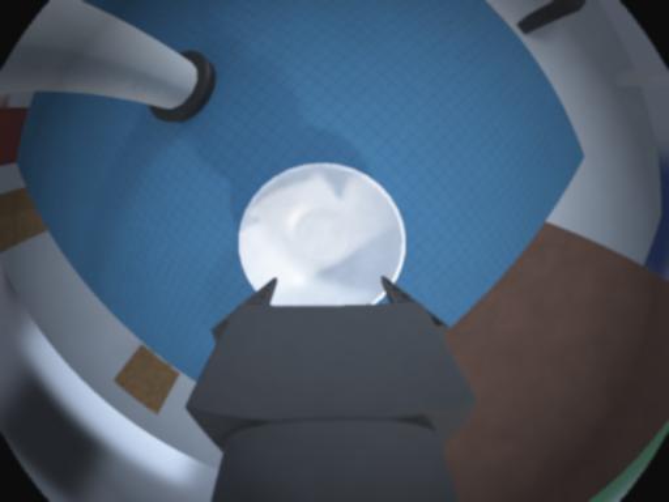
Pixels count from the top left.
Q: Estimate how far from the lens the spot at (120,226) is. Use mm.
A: 243 millimeters.
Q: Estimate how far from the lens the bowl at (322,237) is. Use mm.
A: 258 millimeters.
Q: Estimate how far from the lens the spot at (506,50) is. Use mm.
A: 176 millimeters.
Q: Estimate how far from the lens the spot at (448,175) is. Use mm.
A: 241 millimeters.
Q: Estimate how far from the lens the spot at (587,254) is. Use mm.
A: 340 millimeters.
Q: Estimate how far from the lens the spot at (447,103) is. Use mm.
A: 212 millimeters.
